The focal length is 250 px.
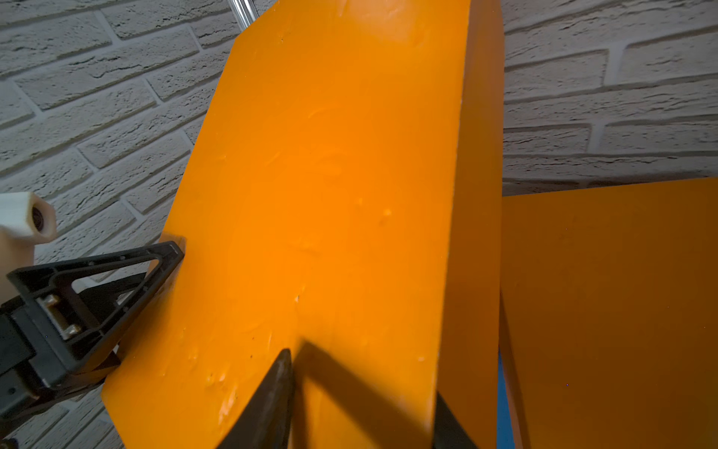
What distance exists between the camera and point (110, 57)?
1.268 feet

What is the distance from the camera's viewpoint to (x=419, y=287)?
71 millimetres

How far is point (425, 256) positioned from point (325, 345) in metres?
0.044

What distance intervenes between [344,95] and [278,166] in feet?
0.161

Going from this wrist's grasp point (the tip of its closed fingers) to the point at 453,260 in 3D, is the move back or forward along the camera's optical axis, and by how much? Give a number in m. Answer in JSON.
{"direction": "back", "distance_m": 0.023}

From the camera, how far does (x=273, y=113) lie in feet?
0.517

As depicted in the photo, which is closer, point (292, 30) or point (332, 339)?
point (332, 339)

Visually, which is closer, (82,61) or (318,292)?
(318,292)

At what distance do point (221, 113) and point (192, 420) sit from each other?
20.9cm

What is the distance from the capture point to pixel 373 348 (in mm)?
73

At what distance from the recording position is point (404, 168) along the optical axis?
87 mm

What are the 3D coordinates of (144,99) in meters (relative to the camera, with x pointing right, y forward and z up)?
(-0.349, 0.429, 0.193)

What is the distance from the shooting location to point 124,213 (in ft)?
1.444

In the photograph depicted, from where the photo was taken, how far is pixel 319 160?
0.116m

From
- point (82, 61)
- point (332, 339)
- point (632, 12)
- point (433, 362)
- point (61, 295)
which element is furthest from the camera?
point (82, 61)

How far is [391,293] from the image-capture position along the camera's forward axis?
76 mm

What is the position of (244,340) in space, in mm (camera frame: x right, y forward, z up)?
(-46, 110, -49)

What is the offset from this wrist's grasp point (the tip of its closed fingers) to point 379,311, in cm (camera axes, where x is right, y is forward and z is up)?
(0.9, -1.9, 2.5)

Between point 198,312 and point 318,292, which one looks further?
point 198,312

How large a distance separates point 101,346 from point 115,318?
1.9cm

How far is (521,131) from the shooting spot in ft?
1.224

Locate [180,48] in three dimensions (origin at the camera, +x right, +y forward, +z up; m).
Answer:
(-0.302, 0.452, 0.289)

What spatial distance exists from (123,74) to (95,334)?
16.41 inches

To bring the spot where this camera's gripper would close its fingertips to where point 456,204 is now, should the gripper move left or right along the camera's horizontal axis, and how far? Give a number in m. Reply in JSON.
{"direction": "right", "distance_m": 0.032}

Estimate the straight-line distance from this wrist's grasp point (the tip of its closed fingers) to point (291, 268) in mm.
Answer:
42

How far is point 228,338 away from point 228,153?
0.122 m

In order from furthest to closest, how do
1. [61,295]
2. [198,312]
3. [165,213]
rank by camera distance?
[165,213] → [61,295] → [198,312]
